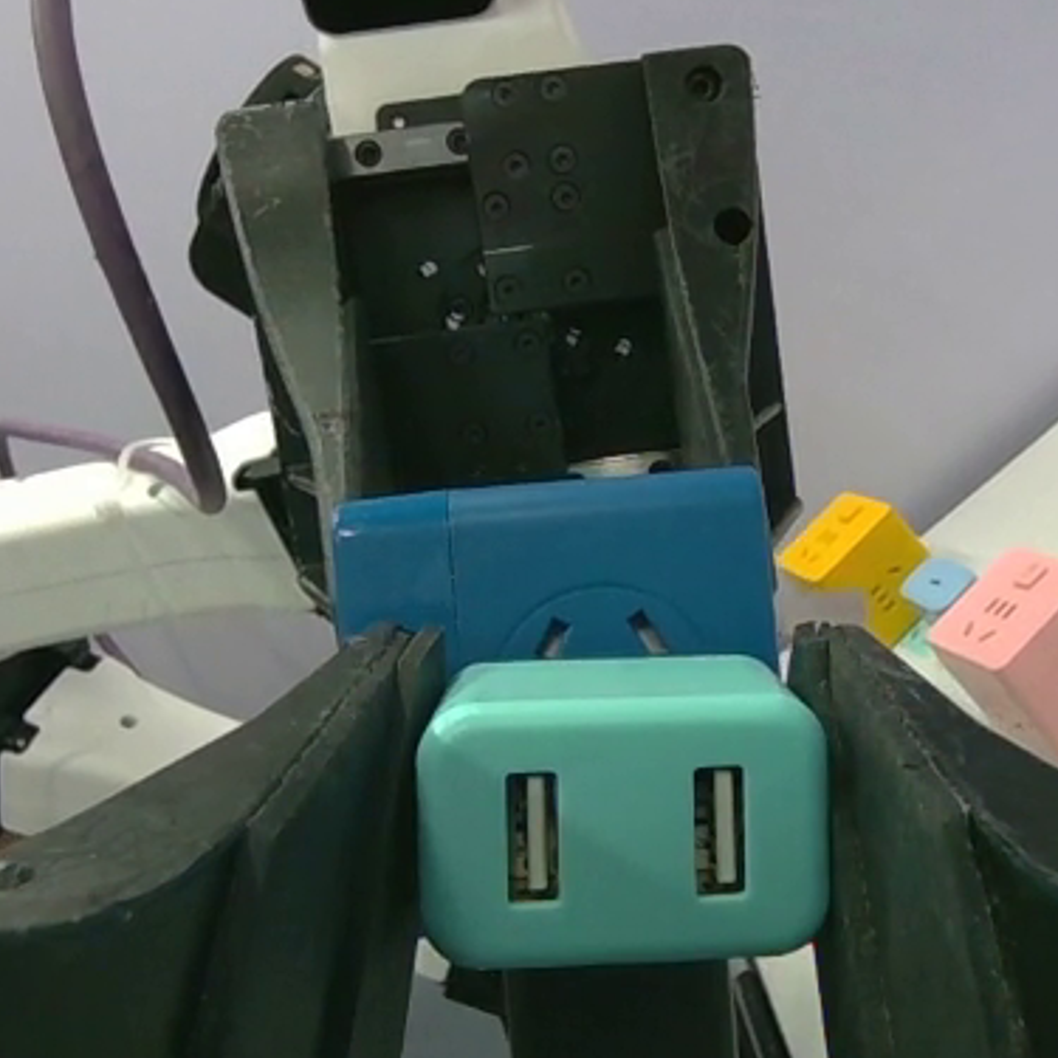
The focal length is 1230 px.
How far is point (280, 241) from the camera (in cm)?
23.9
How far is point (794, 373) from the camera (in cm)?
77.3
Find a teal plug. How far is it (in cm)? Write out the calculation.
Pixel: (619, 777)
Opposite edges: (418, 818), (824, 806)
Span in pixels = √((824 − 418)² + (818 − 806)²) = 406 px
True span ≈ 3.8 cm
Depth = focal length × true span ÷ span in pixels = 1230 × 3.8 ÷ 406 = 11.5 cm
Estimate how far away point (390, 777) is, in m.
0.12
